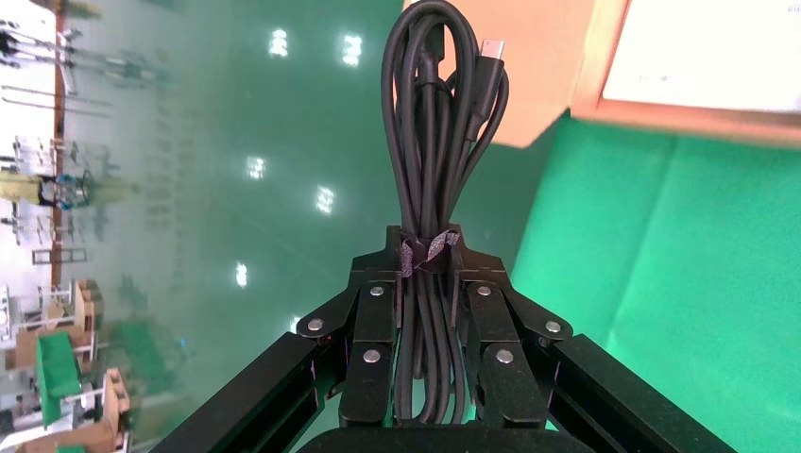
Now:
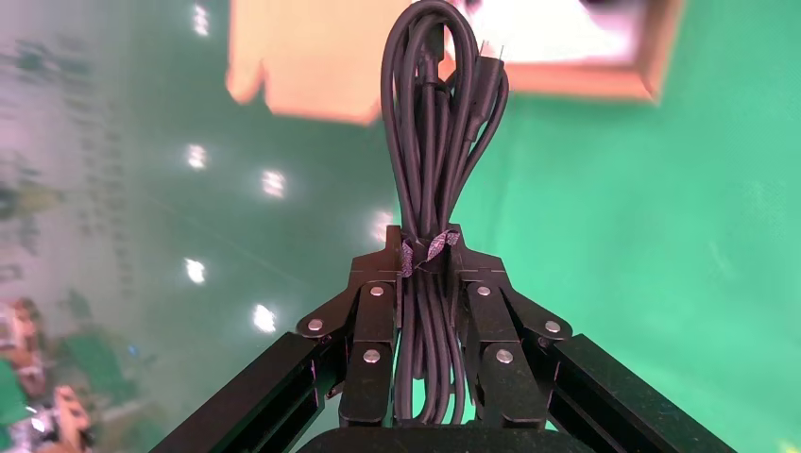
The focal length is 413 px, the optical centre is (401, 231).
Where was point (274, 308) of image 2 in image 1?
hidden
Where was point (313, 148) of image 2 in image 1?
hidden
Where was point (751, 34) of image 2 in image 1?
out of view
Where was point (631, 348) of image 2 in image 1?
[781, 365]
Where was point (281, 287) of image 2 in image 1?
hidden
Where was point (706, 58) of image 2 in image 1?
out of view
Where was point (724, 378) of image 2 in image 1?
out of view
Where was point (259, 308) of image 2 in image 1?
hidden
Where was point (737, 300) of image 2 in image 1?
out of view
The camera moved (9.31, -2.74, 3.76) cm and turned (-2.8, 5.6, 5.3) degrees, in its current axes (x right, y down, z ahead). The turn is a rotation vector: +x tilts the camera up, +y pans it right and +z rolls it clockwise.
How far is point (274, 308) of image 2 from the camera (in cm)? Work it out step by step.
Same point in image 1: hidden, so can't triangulate
Depth by eye ~ 55.2 cm
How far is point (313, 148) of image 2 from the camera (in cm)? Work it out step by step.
Same point in image 1: hidden, so can't triangulate
Depth by eye ~ 45.8 cm
